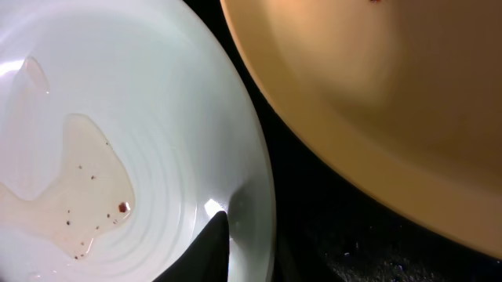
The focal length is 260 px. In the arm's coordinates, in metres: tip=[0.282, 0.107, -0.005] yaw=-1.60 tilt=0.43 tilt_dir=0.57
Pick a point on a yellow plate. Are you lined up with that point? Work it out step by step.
Yellow plate: pixel (376, 93)
Spot straight below the gripper: (248, 233)
Gap right in the image ≈ 0.042 m
Gap up in the image ≈ 0.050 m
Image right, in the arm's axes = (cos(yaw), sin(yaw)) = (cos(-1.60), sin(-1.60)) = (-0.029, -1.000)
Image up, in the arm's axes = (-sin(yaw), cos(yaw)) = (1.000, -0.029)
Move = gap right × image right + gap up × image up = 0.042 × (-0.029, -1.000) + 0.050 × (1.000, -0.029) = (0.049, -0.043) m
New position = tip + move = (0.282, 0.107) + (0.049, -0.043) = (0.331, 0.064) m
Distance to move = √(0.049² + (-0.043)²) = 0.065 m
Lined up (within 0.02 m)? 0.065 ≥ 0.02, so no
